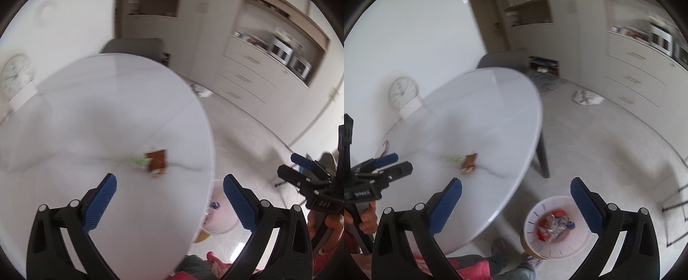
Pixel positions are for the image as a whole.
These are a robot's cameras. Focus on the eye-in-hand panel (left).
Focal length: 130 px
camera proximity the brown wrapper near (158, 162) vs the spot at (205, 30): the brown wrapper near (158, 162)
the pale green wrapper near (138, 160) depth value: 29.7 cm
the round white table near (86, 129) depth: 33.3 cm
camera distance difference the spot at (180, 29) vs the spot at (191, 209): 113.6 cm
camera-to-spot at (229, 35) distance: 110.7 cm
